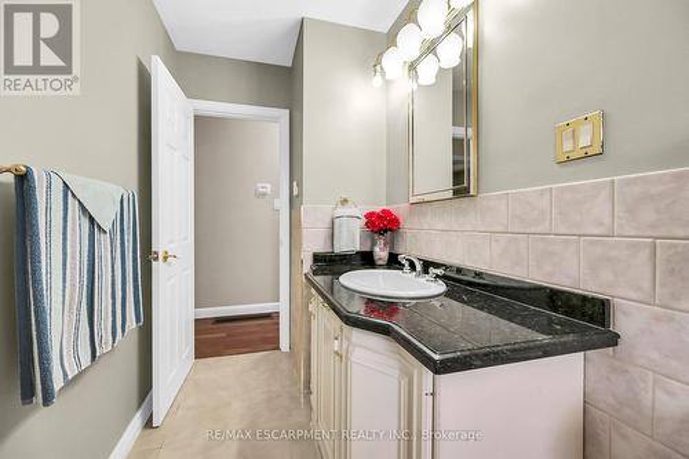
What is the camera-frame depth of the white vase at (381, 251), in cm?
178.5
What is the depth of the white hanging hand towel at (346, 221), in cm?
179.0
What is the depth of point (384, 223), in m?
1.737
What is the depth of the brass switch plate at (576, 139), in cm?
77.3
